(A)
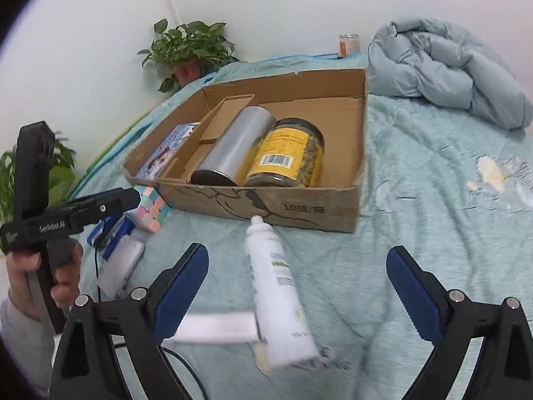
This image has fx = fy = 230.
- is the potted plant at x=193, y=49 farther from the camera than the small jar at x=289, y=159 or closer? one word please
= farther
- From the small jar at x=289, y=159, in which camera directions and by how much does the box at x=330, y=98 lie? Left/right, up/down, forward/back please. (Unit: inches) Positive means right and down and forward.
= [+3.1, -5.9, +8.8]
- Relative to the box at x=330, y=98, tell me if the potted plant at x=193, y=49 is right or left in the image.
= left
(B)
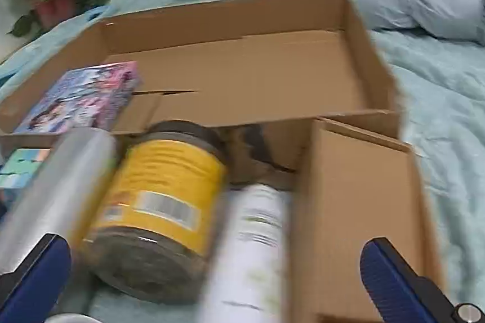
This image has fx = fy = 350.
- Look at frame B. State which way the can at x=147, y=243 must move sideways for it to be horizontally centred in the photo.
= right
